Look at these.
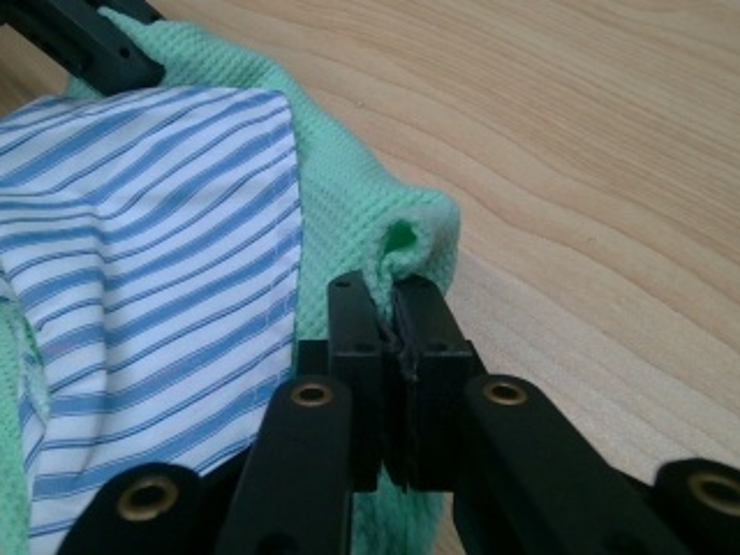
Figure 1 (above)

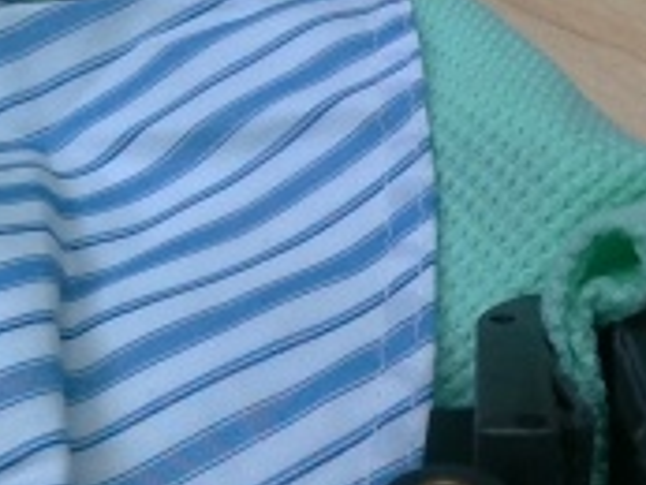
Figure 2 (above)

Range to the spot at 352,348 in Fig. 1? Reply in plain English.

Roughly 7.7 centimeters.

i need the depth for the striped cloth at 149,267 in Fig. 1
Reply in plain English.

12.6 centimeters.

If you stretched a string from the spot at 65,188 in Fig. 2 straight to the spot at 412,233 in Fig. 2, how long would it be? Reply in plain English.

I'd say 5.2 centimeters.

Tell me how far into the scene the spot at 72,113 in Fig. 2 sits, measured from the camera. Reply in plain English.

The depth is 13.1 centimeters.

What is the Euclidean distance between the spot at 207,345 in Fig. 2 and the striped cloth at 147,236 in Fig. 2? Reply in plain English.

My estimate is 2.1 centimeters.

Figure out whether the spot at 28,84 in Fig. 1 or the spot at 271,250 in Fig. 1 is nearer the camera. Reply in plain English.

The spot at 271,250 in Fig. 1.

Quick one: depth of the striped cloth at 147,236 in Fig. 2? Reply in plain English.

11.4 centimeters or so.

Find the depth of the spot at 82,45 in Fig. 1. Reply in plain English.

About 14.1 centimeters.

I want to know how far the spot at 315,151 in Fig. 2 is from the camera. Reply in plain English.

That's 11.2 centimeters.

